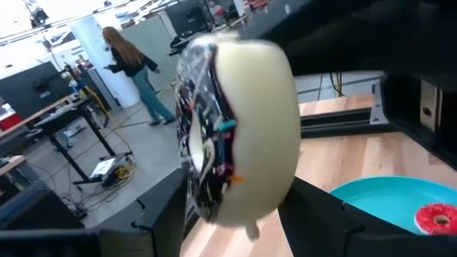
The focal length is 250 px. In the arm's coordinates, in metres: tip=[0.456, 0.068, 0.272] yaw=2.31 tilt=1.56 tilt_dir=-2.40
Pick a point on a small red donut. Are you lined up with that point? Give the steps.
Small red donut: at (435, 217)
Spot straight below the gripper: (234, 180)
Error right in the image ≈ 0.185 m
Error up in the image ≈ 0.145 m (as if seen from straight overhead; perspective puts the point's pixel below the landing spot)
Image right, in the arm's axes = (cos(yaw), sin(yaw)) = (cos(2.31), sin(2.31)) = (-0.674, 0.739)
Image up, in the arm's axes = (-sin(yaw), cos(yaw)) = (-0.739, -0.674)
Move = error right × image right + error up × image up = 0.185 × (-0.674, 0.739) + 0.145 × (-0.739, -0.674) = (-0.232, 0.039) m
New position = tip + move = (0.456, 0.068) + (-0.232, 0.039) = (0.224, 0.107) m
Length of the move = √((-0.232)² + 0.039²) = 0.235 m
Lined up (within 0.02 m)? 0.235 ≥ 0.02, so no
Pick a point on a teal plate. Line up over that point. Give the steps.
Teal plate: at (372, 204)
Spot straight below the gripper: (234, 180)
Error right in the image ≈ 0.146 m
Error up in the image ≈ 0.205 m (as if seen from straight overhead; perspective puts the point's pixel below the landing spot)
Image right, in the arm's axes = (cos(yaw), sin(yaw)) = (cos(2.31), sin(2.31)) = (-0.674, 0.739)
Image up, in the arm's axes = (-sin(yaw), cos(yaw)) = (-0.739, -0.674)
Move = error right × image right + error up × image up = 0.146 × (-0.674, 0.739) + 0.205 × (-0.739, -0.674) = (-0.250, -0.030) m
New position = tip + move = (0.456, 0.068) + (-0.250, -0.030) = (0.206, 0.038) m
Length of the move = √((-0.250)² + (-0.030)²) = 0.252 m
Already lined up (within 0.02 m)? 0.252 ≥ 0.02, so no
